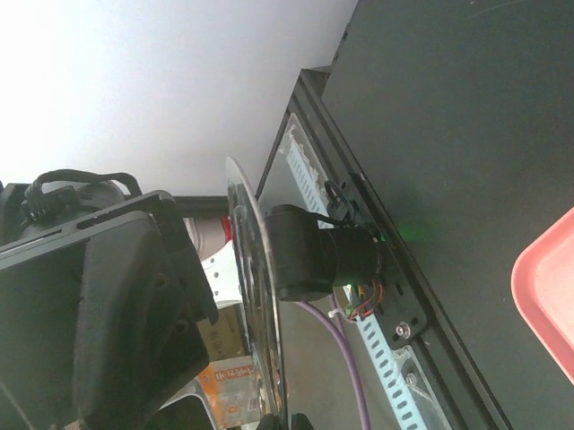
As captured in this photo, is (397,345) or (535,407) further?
(397,345)

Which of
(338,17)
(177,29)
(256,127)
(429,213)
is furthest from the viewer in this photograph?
(256,127)

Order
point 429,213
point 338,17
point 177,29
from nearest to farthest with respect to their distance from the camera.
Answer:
point 429,213 < point 177,29 < point 338,17

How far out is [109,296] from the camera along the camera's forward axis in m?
0.11

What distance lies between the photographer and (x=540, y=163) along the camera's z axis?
267 millimetres

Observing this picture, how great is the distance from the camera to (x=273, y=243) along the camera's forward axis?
1.171 ft

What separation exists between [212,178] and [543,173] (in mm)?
557

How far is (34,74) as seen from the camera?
1.601 feet

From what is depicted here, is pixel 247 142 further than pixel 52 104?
Yes

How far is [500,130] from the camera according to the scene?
11.58 inches

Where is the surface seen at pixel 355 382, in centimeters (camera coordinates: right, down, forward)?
(8.2, 20.0, 46.3)

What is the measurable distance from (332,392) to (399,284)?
0.755 feet

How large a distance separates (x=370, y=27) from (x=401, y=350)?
354mm

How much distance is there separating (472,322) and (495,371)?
0.04 m

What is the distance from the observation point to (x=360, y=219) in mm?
440

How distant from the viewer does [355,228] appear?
41.2 centimetres

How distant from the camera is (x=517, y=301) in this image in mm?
270

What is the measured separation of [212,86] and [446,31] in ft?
1.14

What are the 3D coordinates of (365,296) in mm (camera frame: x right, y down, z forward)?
(85, 88, 425)

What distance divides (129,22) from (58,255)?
1.482 feet

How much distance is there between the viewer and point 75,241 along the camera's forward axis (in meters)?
0.12

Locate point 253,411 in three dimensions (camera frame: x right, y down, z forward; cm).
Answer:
(-5.2, 30.4, 59.6)

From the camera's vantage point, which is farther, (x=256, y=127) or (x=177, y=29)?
(x=256, y=127)
